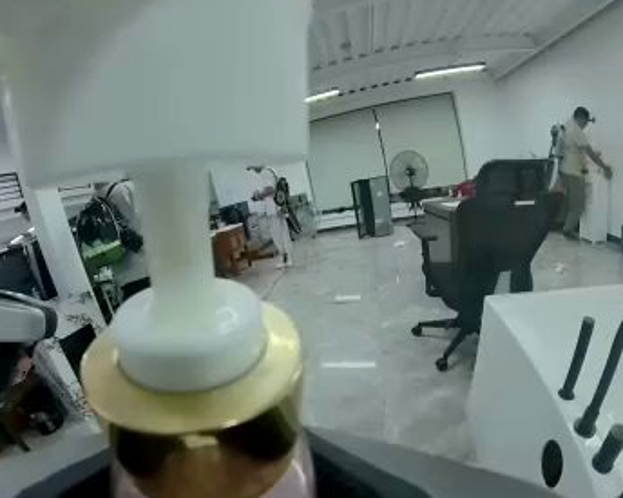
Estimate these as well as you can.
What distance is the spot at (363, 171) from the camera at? Depth: 612.0cm.
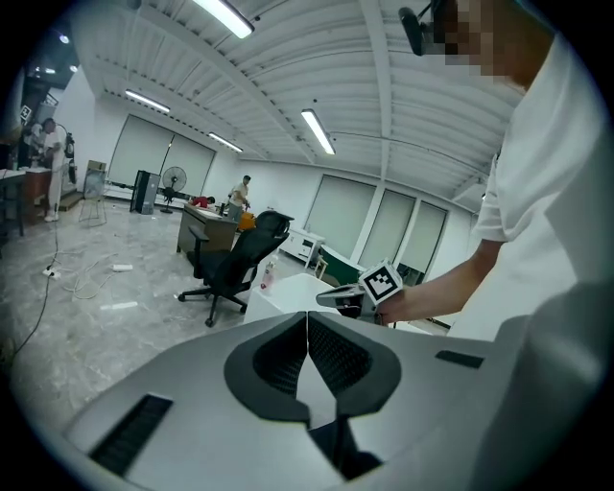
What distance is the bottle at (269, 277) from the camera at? Depth: 80.2cm.
